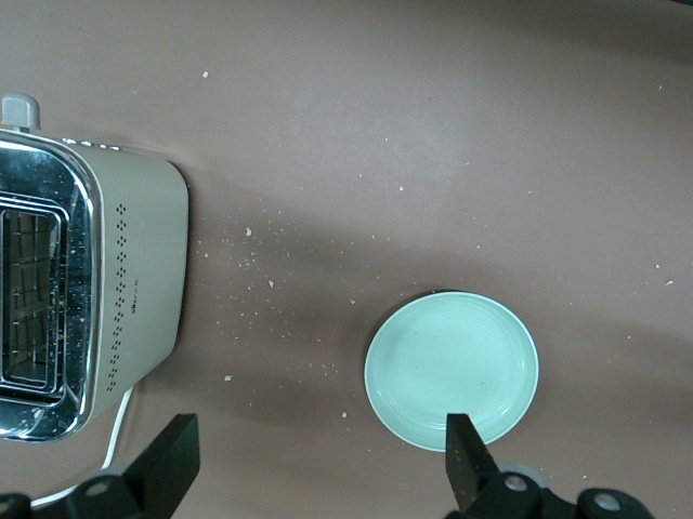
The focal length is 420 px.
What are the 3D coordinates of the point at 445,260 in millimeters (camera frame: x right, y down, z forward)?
(110, -5, 483)

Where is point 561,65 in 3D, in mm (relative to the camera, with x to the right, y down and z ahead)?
(224, -210, 440)

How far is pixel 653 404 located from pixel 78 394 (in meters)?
0.615

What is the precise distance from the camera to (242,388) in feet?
1.719

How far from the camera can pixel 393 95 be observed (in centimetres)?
45.3

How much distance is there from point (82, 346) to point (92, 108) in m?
0.292

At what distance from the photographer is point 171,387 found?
1.731ft

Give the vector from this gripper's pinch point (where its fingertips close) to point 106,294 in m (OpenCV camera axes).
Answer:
(-0.185, -0.038, 0.170)

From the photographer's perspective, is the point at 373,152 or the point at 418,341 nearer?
the point at 373,152

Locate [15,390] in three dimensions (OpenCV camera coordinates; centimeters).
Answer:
(-26.8, 10.2, 33.3)

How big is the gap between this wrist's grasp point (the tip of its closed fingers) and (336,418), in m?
0.386

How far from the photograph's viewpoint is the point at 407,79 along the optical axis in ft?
1.473

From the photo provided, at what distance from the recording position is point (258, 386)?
1.714 feet

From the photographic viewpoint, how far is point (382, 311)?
49.8 centimetres

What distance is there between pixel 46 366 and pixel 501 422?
1.545 ft

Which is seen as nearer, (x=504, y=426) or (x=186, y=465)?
(x=186, y=465)

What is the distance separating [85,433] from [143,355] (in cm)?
22.5

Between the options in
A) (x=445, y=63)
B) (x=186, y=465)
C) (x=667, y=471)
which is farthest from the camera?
(x=667, y=471)

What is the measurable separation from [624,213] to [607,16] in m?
0.206

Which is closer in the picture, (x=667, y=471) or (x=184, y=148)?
(x=184, y=148)

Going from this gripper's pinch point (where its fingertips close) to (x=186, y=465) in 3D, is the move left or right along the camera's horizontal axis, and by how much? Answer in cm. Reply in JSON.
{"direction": "left", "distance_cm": 4.5}

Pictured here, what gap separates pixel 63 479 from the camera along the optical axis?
0.560 metres

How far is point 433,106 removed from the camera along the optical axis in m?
0.453

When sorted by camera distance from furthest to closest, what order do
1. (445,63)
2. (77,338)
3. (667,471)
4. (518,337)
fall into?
(667,471) → (518,337) → (445,63) → (77,338)

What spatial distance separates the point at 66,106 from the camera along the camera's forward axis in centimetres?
46.9

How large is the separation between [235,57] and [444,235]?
11.87 inches

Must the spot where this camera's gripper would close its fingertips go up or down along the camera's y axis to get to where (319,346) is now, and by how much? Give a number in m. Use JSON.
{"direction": "down", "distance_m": 0.038}
